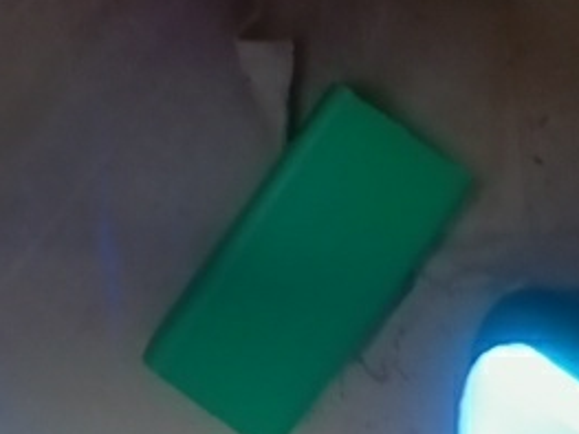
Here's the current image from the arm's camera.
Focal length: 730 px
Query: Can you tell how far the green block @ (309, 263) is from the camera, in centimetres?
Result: 13.1 centimetres
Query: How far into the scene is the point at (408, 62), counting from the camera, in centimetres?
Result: 14.8 centimetres
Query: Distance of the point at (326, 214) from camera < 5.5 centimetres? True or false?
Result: false
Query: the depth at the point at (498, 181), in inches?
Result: 5.9 inches
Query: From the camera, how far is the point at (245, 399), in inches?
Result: 5.2 inches
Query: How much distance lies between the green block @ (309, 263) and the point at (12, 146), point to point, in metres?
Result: 0.062 metres
